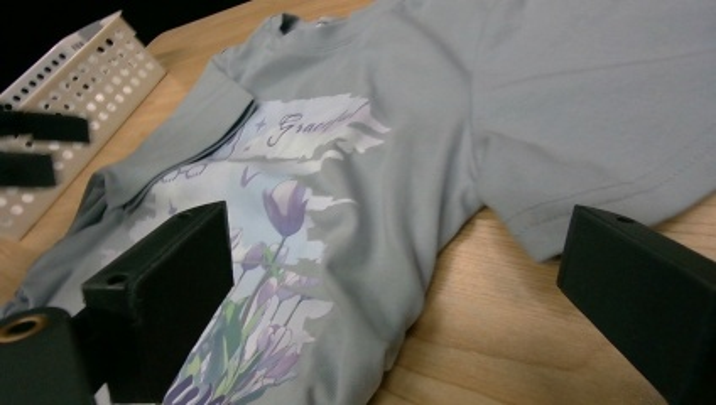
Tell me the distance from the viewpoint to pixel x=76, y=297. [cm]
Approximately 27.0 cm.
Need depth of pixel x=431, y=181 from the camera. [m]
Approximately 0.165 m.
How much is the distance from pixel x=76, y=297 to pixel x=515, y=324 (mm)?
Approximately 301 mm.
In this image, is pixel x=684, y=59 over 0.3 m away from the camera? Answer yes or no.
No.
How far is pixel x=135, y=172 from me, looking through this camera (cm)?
Approximately 30.0 cm.
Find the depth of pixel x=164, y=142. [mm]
Approximately 337 mm.
